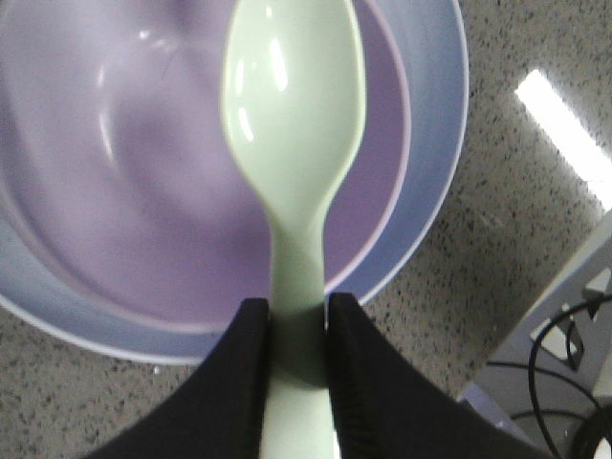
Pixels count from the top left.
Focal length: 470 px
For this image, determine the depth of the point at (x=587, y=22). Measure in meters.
around 0.259 metres

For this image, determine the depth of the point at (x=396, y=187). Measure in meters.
around 0.207 metres

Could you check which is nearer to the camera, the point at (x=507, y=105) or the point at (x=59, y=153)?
the point at (x=59, y=153)

